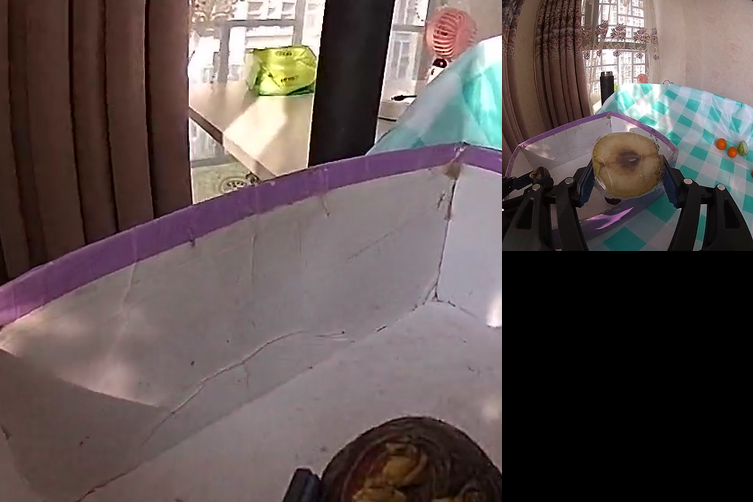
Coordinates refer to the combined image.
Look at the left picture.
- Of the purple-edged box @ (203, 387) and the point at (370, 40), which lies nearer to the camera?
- the purple-edged box @ (203, 387)
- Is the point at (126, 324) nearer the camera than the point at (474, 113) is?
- yes
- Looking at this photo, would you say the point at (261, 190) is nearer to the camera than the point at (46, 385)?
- no
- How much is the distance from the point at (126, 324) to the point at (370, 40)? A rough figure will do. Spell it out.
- thirty-eight centimetres
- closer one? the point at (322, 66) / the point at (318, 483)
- the point at (318, 483)
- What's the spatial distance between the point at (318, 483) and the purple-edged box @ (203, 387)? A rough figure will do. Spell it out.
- eighteen centimetres
